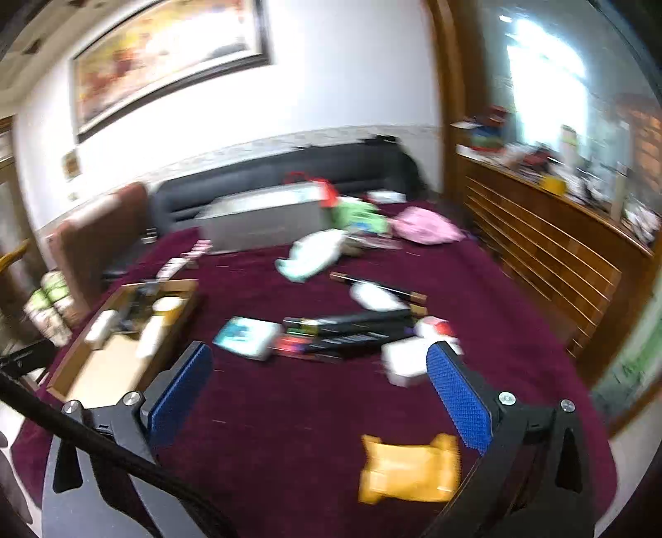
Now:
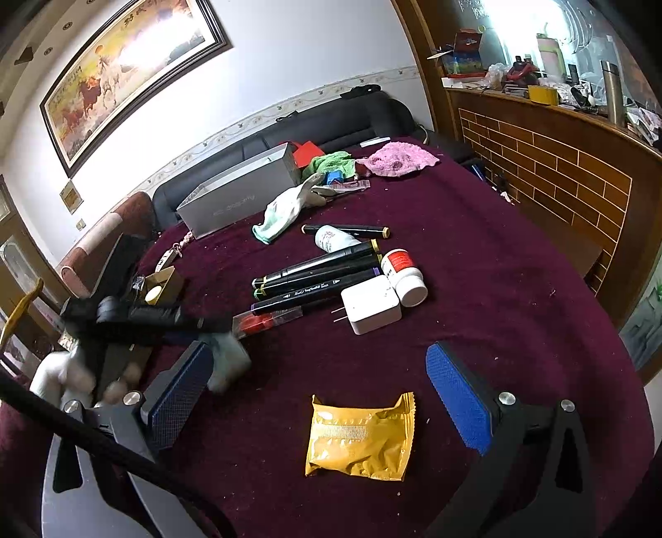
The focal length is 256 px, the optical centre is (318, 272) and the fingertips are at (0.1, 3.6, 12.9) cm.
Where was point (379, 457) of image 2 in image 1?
[429, 484]
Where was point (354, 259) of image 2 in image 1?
[396, 319]
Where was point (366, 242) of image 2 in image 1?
[410, 307]
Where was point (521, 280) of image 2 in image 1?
[526, 355]
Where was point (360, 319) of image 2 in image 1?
[405, 373]
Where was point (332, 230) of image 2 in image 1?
[372, 287]
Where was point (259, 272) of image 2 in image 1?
[292, 311]
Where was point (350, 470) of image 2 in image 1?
[407, 497]
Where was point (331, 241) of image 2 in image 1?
[372, 298]
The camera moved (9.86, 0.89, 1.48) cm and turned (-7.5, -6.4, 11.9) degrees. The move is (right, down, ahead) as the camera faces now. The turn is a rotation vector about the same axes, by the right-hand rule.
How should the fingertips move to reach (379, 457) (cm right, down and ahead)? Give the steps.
In image 1: (429, 484)
Lens distortion: too large to triangulate
Depth by eye ~ 13.1 cm
Right of the camera ~ 4.0 cm
Down from the camera ~ 12.1 cm
Offset = (right, down, depth) - fingertips = (4.0, 12.1, 13.1) - (0.1, 3.6, 12.9) = (3.9, 8.5, 0.2) cm
Between the fingers? no
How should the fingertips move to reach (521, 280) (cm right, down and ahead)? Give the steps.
In image 1: (526, 355)
Lens distortion: too large to triangulate
Depth by eye ~ 19.6 cm
Right of the camera ~ 20.4 cm
Down from the camera ~ 0.9 cm
Offset = (right, down, depth) - fingertips = (20.4, 0.9, 19.6) - (0.1, 3.6, 12.9) = (20.3, -2.7, 6.7) cm
Between the fingers? no
